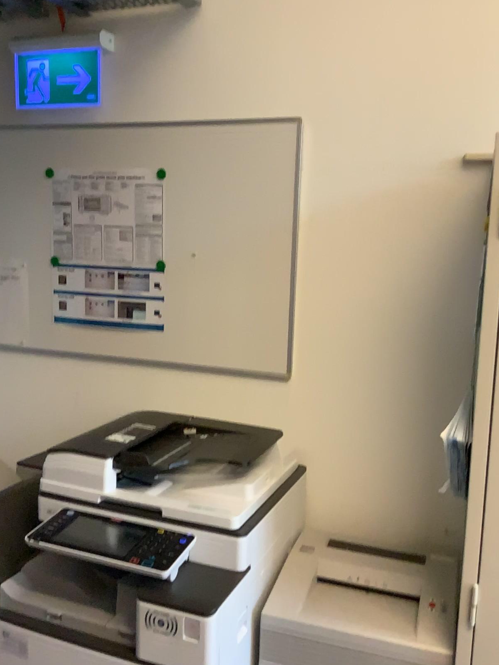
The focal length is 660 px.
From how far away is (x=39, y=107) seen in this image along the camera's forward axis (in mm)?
2113

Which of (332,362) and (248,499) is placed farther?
(332,362)

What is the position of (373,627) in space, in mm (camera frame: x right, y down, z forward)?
(279, 667, 1501)

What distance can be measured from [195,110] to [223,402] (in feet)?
2.92

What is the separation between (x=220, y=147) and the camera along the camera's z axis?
1.94 metres

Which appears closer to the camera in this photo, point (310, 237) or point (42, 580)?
point (42, 580)

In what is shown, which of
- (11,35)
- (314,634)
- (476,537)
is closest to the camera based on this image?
(476,537)

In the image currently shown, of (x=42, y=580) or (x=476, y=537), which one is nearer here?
(x=476, y=537)

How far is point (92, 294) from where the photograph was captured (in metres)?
2.16

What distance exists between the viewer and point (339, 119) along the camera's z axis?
72.2 inches

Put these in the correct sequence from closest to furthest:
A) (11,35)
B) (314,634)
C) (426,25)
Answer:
(314,634) → (426,25) → (11,35)

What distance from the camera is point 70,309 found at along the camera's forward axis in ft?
7.20

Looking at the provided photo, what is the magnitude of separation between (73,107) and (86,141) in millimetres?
111

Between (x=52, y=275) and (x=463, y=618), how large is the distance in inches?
62.1

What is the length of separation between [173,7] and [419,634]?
1792 mm

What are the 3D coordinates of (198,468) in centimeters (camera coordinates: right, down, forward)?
(-13, 36, 174)

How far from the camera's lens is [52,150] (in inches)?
84.0

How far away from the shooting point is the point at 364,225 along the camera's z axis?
1854 millimetres

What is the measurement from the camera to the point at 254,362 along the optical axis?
201cm

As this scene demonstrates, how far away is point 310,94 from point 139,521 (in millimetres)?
1229

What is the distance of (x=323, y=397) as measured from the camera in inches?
77.1

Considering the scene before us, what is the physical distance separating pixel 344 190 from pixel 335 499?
904 millimetres

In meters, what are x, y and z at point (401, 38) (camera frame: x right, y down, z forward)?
(0.40, -0.77, 1.75)
